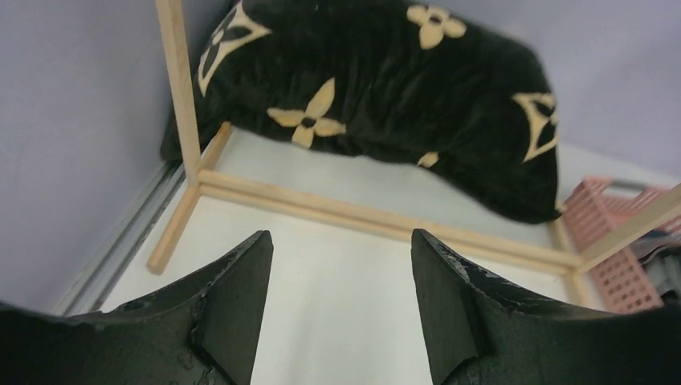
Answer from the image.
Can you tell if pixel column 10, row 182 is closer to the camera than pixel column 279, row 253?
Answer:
yep
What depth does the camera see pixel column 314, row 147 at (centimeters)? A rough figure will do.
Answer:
60 centimeters
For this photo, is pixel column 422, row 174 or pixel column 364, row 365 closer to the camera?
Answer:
pixel column 364, row 365
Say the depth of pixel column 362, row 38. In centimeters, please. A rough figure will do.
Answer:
52 centimeters
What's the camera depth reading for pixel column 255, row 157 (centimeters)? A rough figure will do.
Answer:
57 centimeters
